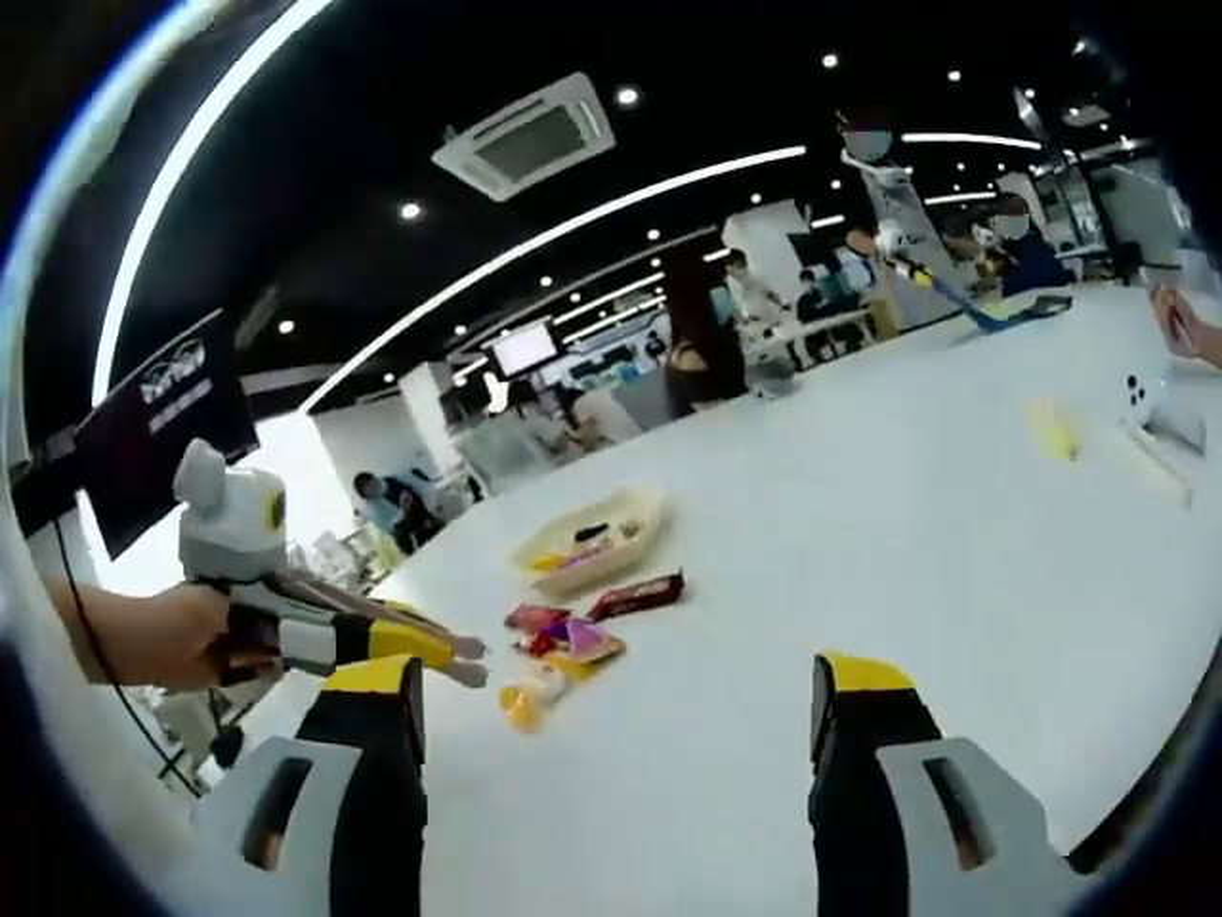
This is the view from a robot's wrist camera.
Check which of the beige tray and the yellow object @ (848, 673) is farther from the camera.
beige tray
